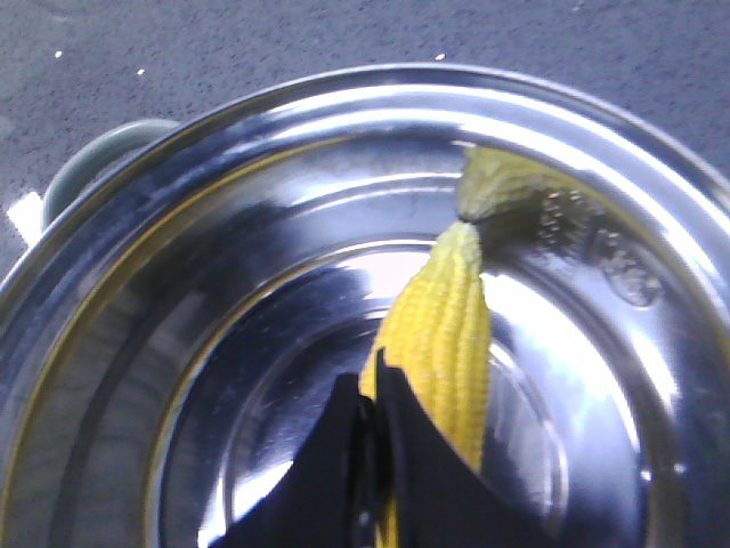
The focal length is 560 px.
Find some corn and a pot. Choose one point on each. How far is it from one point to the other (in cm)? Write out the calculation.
Corn: pixel (435, 333), depth ≈ 18.5 cm
Pot: pixel (186, 314), depth ≈ 22.9 cm
Difference in the image plane ≈ 9.5 cm
Depth difference = 22.9 - 18.5 = 4.4 cm
Total distance = √(difference in the image plane² + depth difference²) = √(9.5² + 4.4²) = 10.5 cm
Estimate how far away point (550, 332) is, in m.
0.22
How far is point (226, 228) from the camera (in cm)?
22.2
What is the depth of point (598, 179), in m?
0.17
